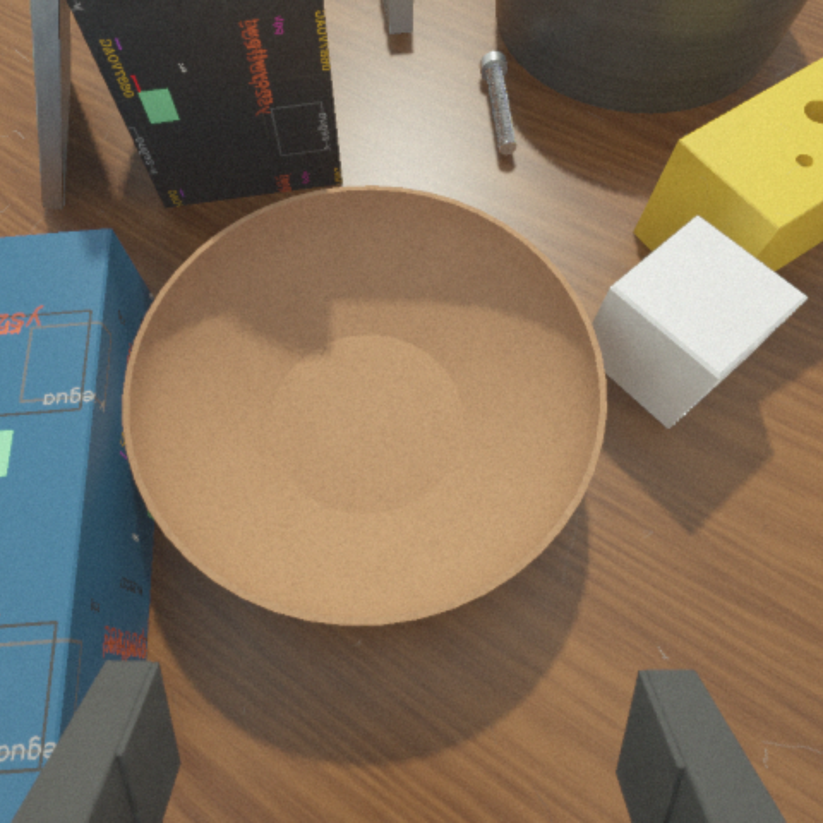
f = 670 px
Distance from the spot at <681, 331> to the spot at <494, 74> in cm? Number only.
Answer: 16.5
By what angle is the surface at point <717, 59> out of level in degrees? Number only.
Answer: 86
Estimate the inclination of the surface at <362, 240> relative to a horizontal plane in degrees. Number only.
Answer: 45
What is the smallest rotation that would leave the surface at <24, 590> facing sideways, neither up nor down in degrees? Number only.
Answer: 90
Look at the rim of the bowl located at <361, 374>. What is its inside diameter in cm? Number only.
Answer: 15.0
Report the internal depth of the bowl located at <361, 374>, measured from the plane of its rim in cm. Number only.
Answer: 3.8
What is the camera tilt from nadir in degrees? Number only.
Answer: 23
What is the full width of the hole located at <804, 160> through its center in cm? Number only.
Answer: 0.6
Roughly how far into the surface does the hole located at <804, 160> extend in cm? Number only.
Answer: 0.3
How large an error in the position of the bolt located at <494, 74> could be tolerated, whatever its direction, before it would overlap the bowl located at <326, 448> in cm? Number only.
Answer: 6.7
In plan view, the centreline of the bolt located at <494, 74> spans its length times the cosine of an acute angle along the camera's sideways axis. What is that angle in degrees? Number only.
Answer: 85
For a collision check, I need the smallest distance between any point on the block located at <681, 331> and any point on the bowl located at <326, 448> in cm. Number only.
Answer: 1.0
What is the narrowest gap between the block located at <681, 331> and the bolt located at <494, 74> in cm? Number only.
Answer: 8.5
